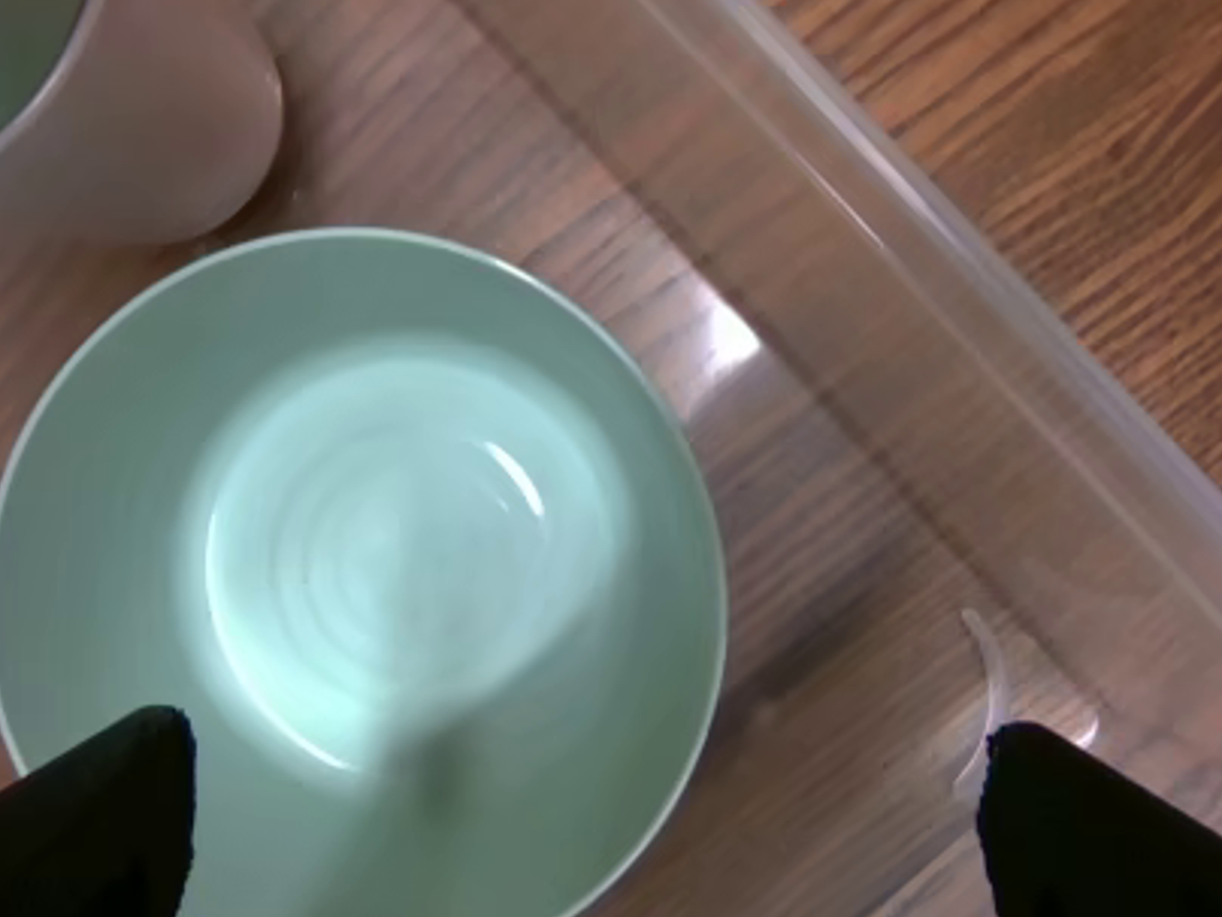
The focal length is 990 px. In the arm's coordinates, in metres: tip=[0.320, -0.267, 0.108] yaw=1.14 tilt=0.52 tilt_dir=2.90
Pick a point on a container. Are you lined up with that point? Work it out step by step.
Container: at (564, 107)
Where the gripper would land: (645, 604)
Error right in the picture ~ -0.019 m
Error up in the picture ~ 0.106 m
Picture right, in the arm's axes = (cos(yaw), sin(yaw)) = (cos(1.14), sin(1.14)) = (0.418, 0.909)
Picture up, in the arm's axes = (-sin(yaw), cos(yaw)) = (-0.909, 0.418)
Move = error right * picture right + error up * picture up = -0.019 * (0.418, 0.909) + 0.106 * (-0.909, 0.418) = (-0.104, 0.027) m
New position = tip + move = (0.320, -0.267) + (-0.104, 0.027) = (0.216, -0.240) m
Distance to move = sqrt((-0.104)**2 + 0.027**2) = 0.107 m
Lined up (within 0.02 m)? 0.107 >= 0.02, so no
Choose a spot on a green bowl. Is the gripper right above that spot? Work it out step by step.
Green bowl: at (355, 540)
Where the gripper would land: (645, 604)
Error right in the picture ~ -0.065 m
Error up in the picture ~ 0.011 m
Picture right, in the arm's axes = (cos(yaw), sin(yaw)) = (cos(1.14), sin(1.14)) = (0.418, 0.909)
Picture up, in the arm's axes = (-sin(yaw), cos(yaw)) = (-0.909, 0.418)
Move = error right * picture right + error up * picture up = -0.065 * (0.418, 0.909) + 0.011 * (-0.909, 0.418) = (-0.037, -0.054) m
New position = tip + move = (0.320, -0.267) + (-0.037, -0.054) = (0.283, -0.321) m
Distance to move = sqrt((-0.037)**2 + (-0.054)**2) = 0.065 m
Lined up (within 0.02 m)? 0.065 >= 0.02, so no
